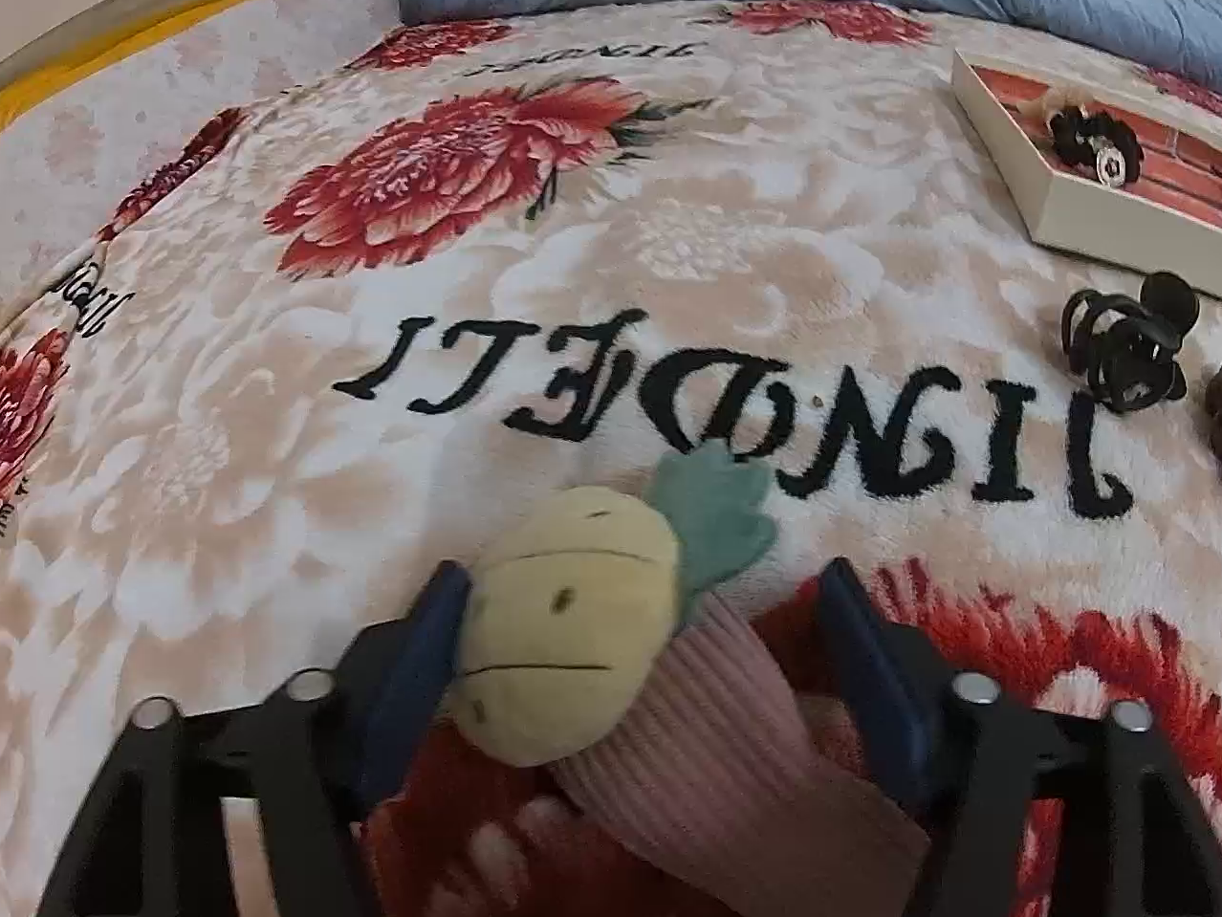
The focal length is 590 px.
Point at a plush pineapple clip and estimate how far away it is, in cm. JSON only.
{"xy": [575, 603], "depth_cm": 9.3}
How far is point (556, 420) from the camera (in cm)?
17.8
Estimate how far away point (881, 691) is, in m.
0.078
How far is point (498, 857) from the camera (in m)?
0.090
